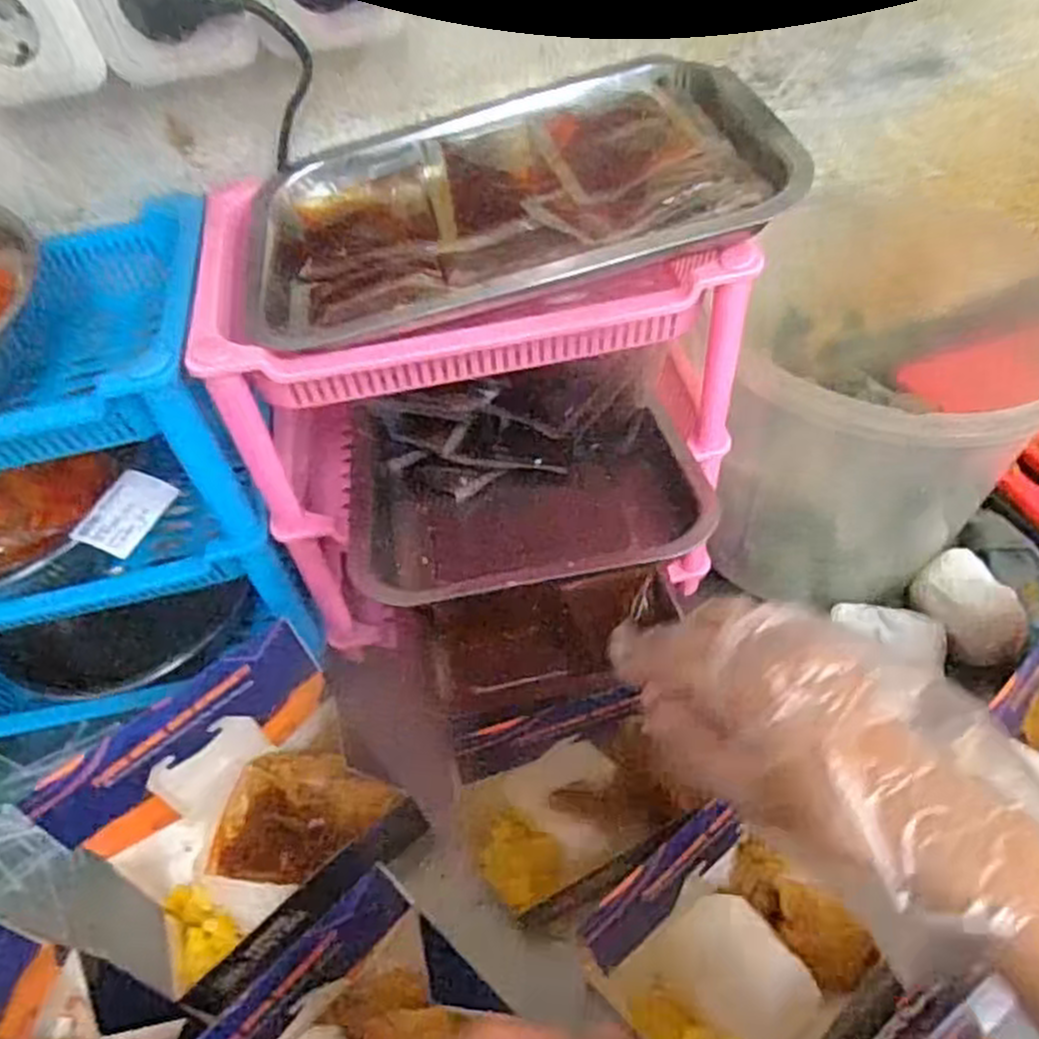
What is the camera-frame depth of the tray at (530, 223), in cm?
47.1
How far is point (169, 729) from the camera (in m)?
0.430
